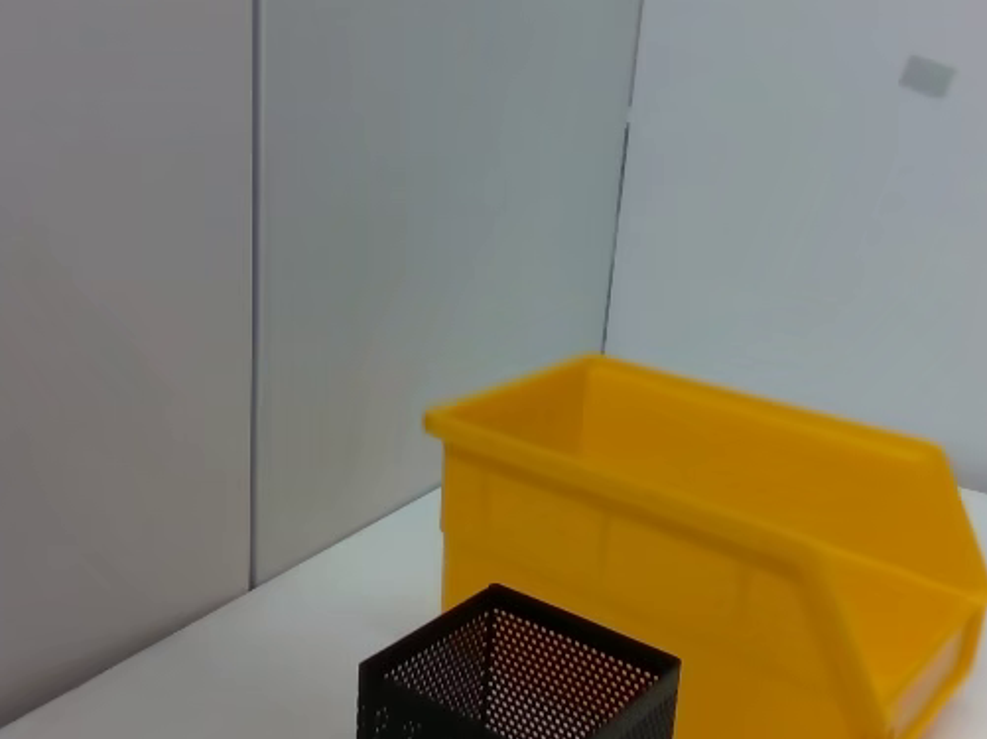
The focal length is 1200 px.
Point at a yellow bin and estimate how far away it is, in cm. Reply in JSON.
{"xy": [714, 562], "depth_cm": 46.4}
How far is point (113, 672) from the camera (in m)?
0.542
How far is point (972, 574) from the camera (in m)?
0.530
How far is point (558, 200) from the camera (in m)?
0.812
